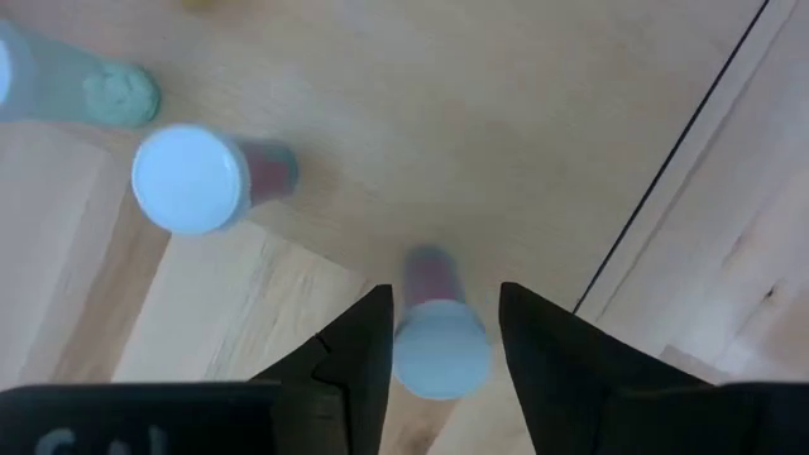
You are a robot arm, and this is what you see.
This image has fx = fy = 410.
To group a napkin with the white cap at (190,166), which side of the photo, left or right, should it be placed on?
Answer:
left
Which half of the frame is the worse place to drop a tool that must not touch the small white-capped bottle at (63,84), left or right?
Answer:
left
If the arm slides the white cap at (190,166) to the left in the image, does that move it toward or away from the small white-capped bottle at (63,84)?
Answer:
toward
